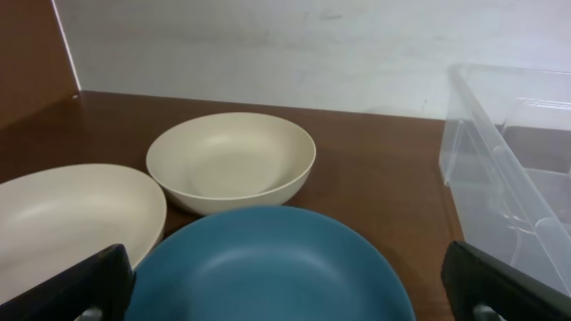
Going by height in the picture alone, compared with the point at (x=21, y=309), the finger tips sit higher.
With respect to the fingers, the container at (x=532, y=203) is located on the right.
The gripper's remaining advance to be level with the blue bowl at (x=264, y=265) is 145 millimetres.
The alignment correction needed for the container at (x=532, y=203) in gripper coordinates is 136 millimetres right and 37 millimetres down.
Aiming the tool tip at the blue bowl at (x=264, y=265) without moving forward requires 24 millimetres left and 154 millimetres down.
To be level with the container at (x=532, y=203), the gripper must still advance 78 millimetres.
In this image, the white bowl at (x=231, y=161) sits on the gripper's left.
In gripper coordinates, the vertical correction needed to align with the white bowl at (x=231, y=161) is 148 millimetres down.
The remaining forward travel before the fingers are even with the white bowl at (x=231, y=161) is 329 millimetres.
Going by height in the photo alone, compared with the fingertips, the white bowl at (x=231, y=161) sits higher.
